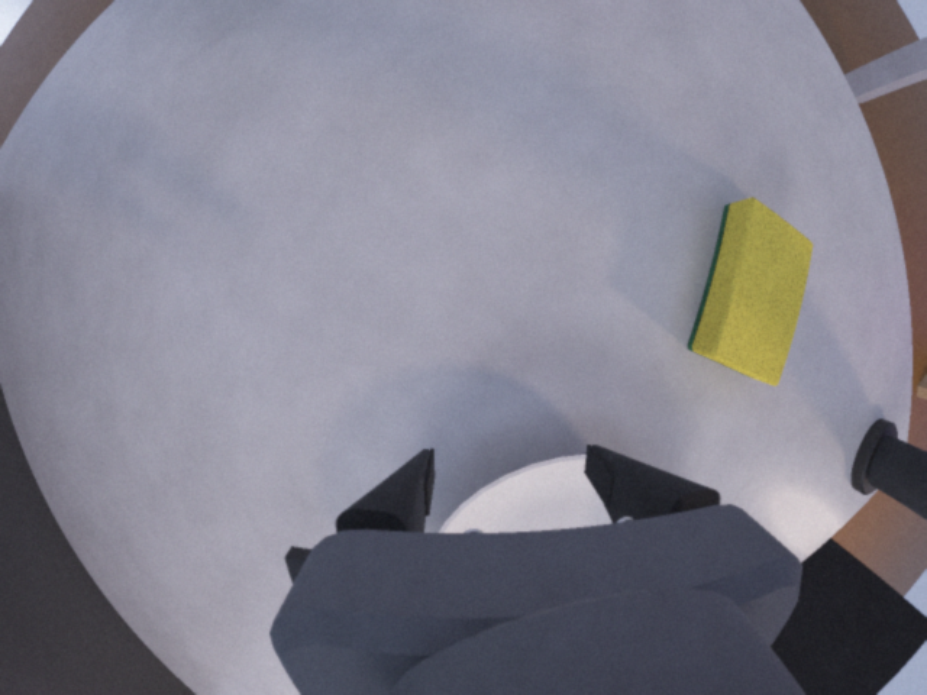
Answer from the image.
> Am I to the right of the sponge, meaning I should slide left? (Y/N)
N.
> Is pixel column 336, row 440 at a distance of less than 8 centimeters from the tips of the gripper fingers? (Y/N)
N.
> Left or right: which way must the jaws travel to line up with pixel column 194, row 576?
Easy: left.
> What distance is pixel column 761, row 495 from the robot's fingertips?
About 28.1 centimeters from pixel column 761, row 495.
